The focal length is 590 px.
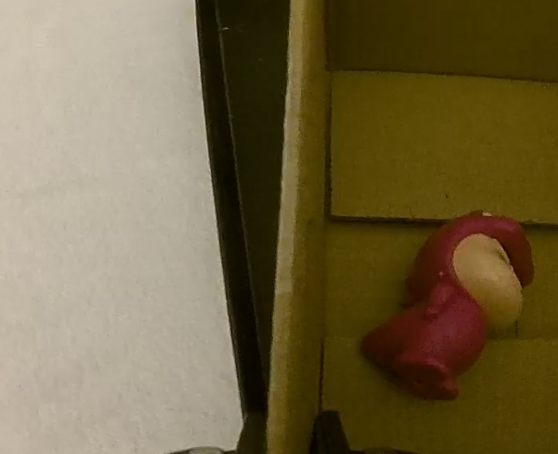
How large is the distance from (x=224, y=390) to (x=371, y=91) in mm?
123

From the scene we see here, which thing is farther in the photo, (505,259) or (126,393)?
(126,393)

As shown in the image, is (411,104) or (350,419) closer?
(350,419)

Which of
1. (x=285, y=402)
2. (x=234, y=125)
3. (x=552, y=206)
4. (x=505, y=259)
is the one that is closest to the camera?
(x=285, y=402)

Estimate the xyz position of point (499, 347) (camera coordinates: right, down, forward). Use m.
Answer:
(0.071, 0.038, 0.178)

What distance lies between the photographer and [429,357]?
152 mm

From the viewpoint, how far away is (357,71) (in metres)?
0.219

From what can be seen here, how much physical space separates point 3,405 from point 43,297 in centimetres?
4.9

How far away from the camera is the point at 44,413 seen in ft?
0.708

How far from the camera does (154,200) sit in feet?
0.778

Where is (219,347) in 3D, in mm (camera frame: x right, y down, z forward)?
(-22, 44, 216)

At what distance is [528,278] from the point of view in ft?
0.579

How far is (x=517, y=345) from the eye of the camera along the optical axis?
17.6cm

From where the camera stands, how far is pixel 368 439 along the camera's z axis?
17.1 cm

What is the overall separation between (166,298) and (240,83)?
0.094 metres

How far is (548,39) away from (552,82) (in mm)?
24

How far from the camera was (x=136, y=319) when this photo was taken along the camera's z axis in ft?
0.731

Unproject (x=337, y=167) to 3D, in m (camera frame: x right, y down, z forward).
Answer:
(0.020, -0.021, 0.203)

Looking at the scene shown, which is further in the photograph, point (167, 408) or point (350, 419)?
point (167, 408)

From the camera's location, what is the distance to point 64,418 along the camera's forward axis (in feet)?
0.704

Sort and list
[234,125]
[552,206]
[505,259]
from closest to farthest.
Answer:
[505,259]
[552,206]
[234,125]

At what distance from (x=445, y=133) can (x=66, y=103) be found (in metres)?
0.167

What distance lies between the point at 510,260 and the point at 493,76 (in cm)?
8.3
